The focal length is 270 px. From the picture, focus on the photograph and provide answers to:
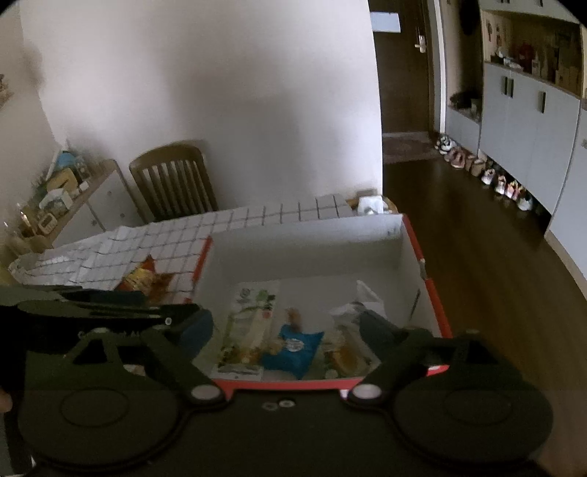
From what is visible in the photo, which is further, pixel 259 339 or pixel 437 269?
pixel 437 269

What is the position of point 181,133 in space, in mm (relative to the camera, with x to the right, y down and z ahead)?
(-486, -534, 1094)

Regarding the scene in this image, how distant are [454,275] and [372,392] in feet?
4.86

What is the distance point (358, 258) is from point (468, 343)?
0.33m

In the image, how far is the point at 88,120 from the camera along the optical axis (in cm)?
97.4

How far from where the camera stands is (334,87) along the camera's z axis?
38.56 inches

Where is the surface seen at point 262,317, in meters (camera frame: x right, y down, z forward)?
(-0.038, 0.098, 0.388)

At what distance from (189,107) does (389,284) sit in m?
1.08

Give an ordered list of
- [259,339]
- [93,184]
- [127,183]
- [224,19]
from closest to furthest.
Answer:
[259,339], [224,19], [93,184], [127,183]

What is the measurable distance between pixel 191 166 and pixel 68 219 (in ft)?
1.96

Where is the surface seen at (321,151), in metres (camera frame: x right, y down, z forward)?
(0.151, -0.452, 1.184)

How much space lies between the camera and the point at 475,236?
1414 millimetres

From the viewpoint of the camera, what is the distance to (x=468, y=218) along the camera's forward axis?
1.55m

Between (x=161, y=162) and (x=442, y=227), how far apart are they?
1.65 m

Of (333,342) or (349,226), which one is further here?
(349,226)

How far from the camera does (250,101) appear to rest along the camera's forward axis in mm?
1019

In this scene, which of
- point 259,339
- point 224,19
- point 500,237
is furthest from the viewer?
point 500,237

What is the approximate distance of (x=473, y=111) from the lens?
70.60 inches

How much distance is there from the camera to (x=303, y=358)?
289 millimetres

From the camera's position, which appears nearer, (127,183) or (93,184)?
(93,184)

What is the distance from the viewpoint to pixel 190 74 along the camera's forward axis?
0.91 m

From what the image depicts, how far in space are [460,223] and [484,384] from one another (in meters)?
1.84

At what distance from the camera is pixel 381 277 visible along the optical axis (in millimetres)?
406
